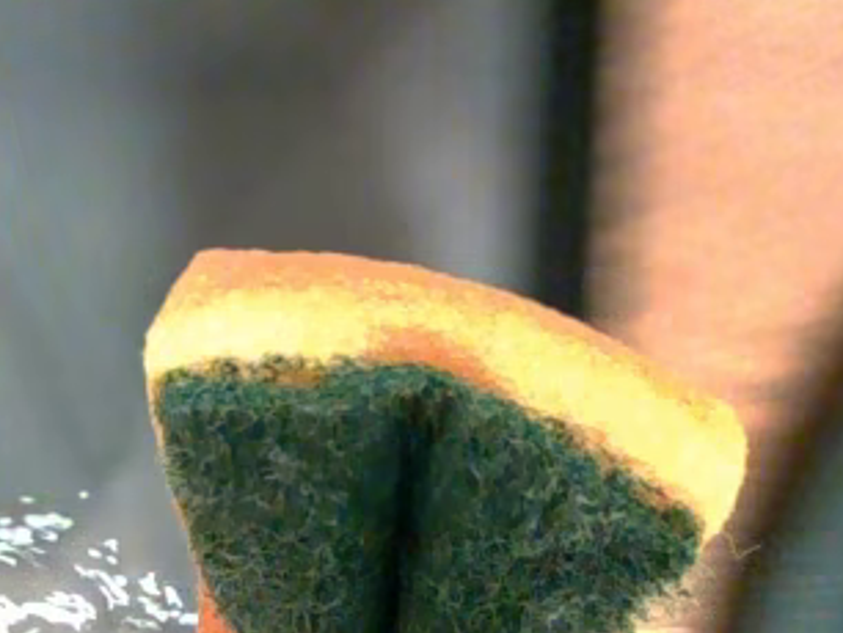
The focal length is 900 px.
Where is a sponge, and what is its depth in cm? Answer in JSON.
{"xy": [453, 480], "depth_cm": 7.5}
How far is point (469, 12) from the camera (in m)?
0.205
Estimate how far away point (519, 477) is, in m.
0.074
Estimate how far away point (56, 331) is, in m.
0.197
